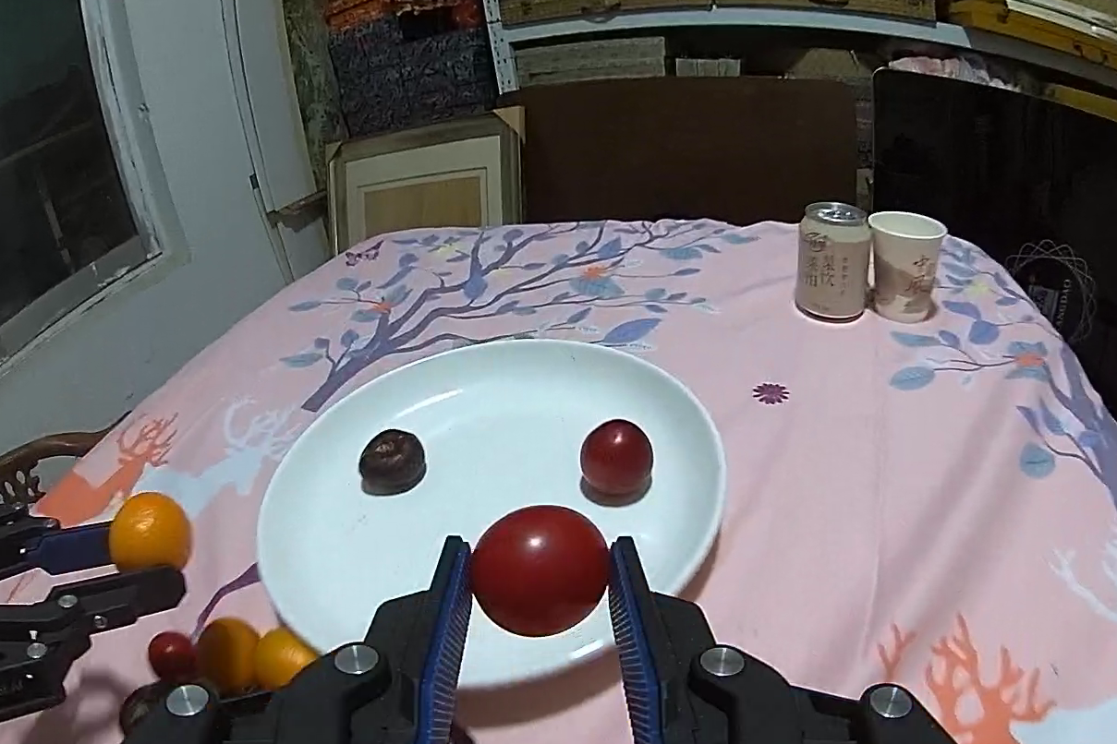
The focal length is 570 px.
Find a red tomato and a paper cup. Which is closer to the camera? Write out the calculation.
Red tomato: pixel (540, 566), depth: about 11.4 cm
Paper cup: pixel (904, 241), depth: about 37.8 cm
Comparison: 11.4 < 37.8
Closer to the camera: red tomato
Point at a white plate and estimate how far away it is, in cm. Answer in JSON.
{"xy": [499, 416], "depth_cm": 38.0}
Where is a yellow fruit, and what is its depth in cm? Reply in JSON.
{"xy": [150, 533], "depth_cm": 17.0}
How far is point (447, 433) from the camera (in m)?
0.374
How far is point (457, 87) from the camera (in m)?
1.426
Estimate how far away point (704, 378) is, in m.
0.398
